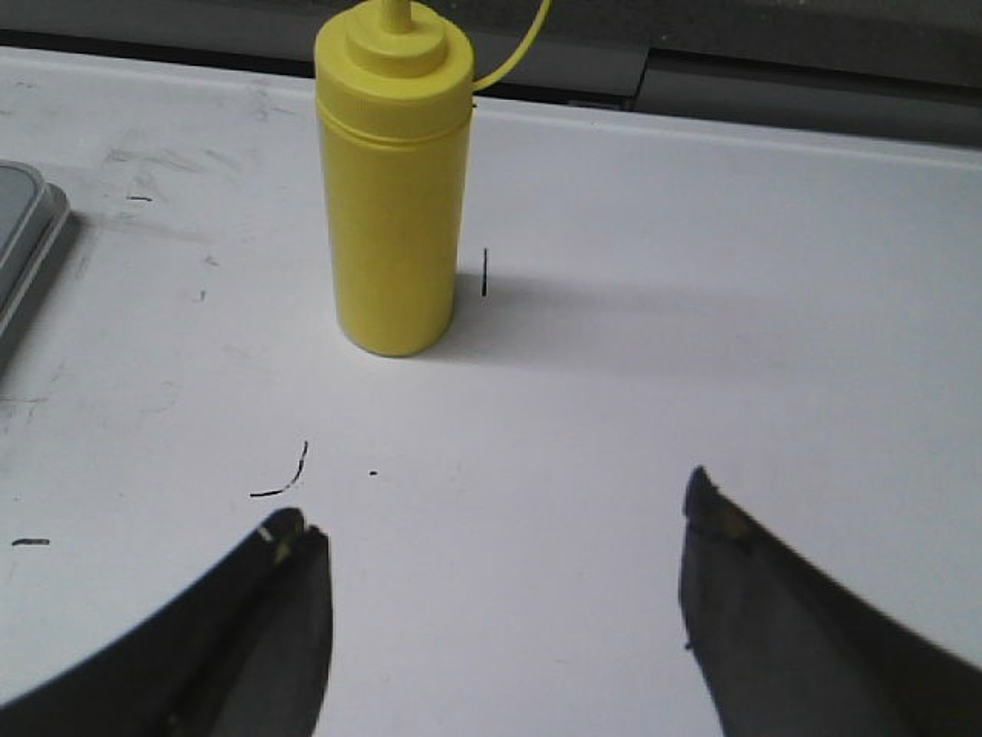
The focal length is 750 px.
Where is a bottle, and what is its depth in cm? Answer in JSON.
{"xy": [393, 62], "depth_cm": 27.0}
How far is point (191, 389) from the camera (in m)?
0.38
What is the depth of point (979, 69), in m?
0.50
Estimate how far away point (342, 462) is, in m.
0.36
